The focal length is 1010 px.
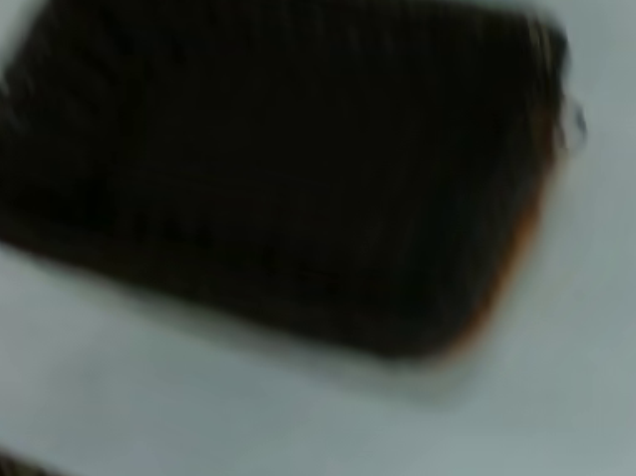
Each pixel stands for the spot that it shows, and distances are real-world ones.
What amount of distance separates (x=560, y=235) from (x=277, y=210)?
0.555 ft

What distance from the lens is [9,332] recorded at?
2.117 ft

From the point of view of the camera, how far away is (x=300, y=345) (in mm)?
610

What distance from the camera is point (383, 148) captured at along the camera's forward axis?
606 mm

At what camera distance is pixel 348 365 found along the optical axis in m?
0.601

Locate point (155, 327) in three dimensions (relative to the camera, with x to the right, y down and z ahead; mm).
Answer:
(-101, 56, 630)

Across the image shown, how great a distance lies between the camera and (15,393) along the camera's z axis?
633 mm

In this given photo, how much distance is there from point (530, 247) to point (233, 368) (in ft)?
0.633

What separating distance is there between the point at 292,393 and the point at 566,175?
0.211m

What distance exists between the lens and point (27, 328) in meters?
0.644

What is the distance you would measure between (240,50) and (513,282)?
22.2 cm

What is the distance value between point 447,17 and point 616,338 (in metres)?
0.206

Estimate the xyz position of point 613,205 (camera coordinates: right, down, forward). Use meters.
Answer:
(0.175, -0.019, 0.601)

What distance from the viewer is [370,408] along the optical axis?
591 millimetres

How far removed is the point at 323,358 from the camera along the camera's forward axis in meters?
0.605

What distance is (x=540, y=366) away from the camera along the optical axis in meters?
0.581

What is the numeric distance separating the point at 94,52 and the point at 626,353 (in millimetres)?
372

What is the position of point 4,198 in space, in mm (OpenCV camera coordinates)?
(-181, -22, 593)
